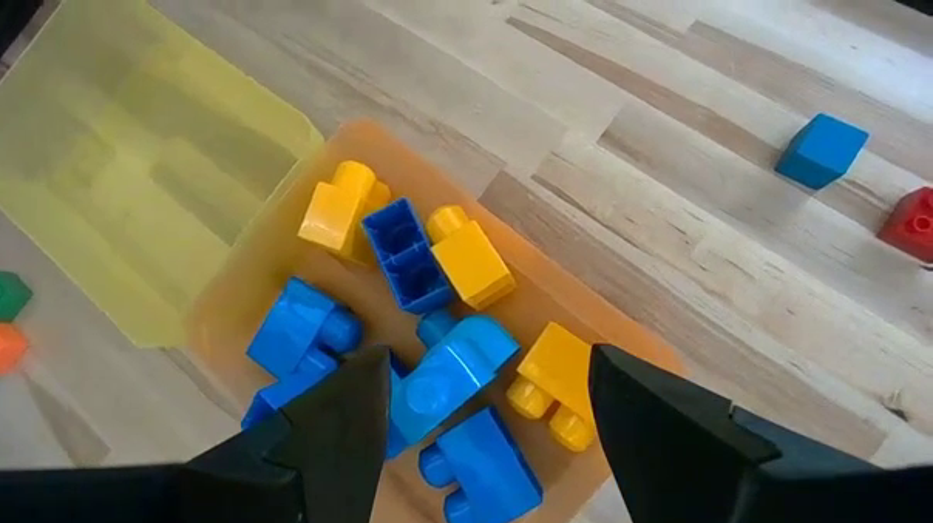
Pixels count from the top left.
1. Check the distance from my fingertips to the tiny blue block near (424, 292).
(A) 29 centimeters
(B) 42 centimeters
(C) 21 centimeters
(D) 59 centimeters
C
2. how far ahead along the gripper direction is the red block near (907, 230)
(A) 19 centimeters
(B) 9 centimeters
A
3. Figure out whether the red block near (907, 230) lies left or right of the hand.
(A) right
(B) left
A
